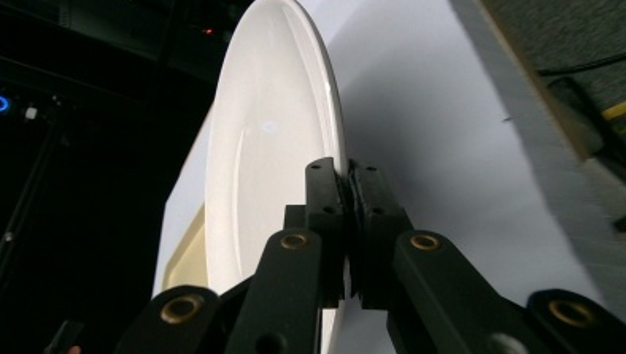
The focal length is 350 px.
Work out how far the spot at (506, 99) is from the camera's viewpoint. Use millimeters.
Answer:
123 millimetres
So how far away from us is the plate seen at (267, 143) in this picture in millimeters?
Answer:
212 millimetres
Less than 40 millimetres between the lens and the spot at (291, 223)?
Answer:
no
